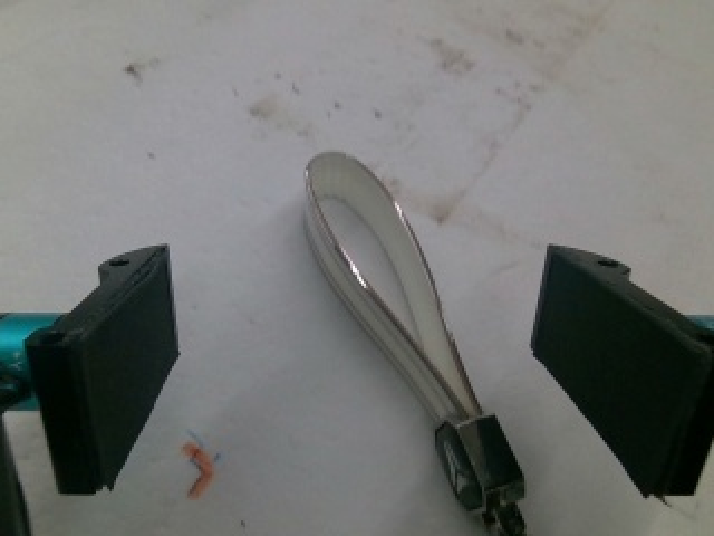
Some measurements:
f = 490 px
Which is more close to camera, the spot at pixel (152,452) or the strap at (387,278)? The spot at pixel (152,452).
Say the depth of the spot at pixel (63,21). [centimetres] 18.1 cm.
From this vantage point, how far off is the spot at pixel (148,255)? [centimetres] 9.1 cm.
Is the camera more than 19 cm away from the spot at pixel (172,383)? No.
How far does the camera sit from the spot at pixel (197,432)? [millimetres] 106 mm.
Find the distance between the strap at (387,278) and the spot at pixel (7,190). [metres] 0.115 m.
